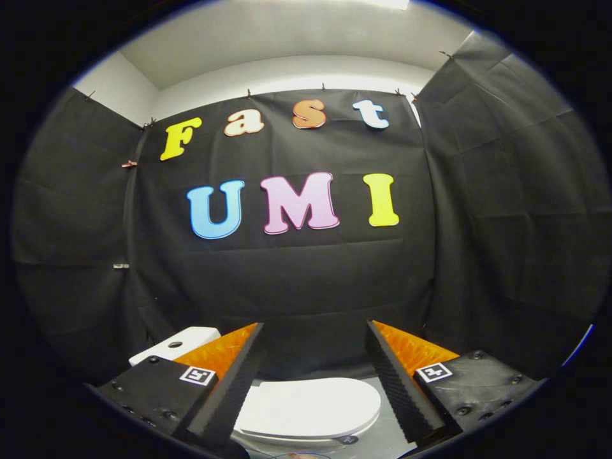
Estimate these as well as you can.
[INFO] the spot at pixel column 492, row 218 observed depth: 637 millimetres
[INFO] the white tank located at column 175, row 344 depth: 432 millimetres
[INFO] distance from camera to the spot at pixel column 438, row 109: 936 millimetres
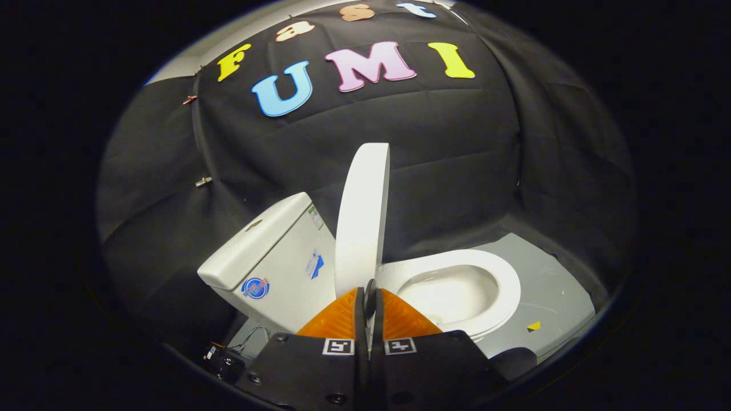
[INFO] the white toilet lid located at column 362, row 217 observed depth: 144 millimetres
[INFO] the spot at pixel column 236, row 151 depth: 752 millimetres
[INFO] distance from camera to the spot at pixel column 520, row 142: 684 millimetres
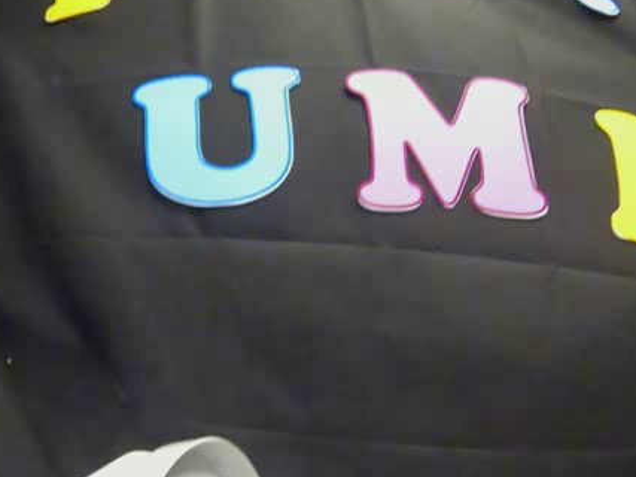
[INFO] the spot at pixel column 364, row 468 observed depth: 793 millimetres
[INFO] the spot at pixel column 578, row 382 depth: 800 millimetres
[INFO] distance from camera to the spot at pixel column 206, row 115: 916 millimetres
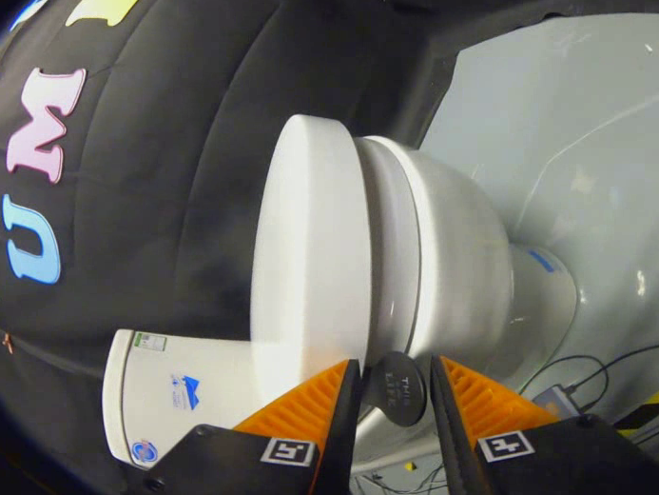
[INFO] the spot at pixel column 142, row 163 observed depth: 675 millimetres
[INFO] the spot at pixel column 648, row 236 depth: 204 millimetres
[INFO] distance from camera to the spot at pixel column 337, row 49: 654 millimetres
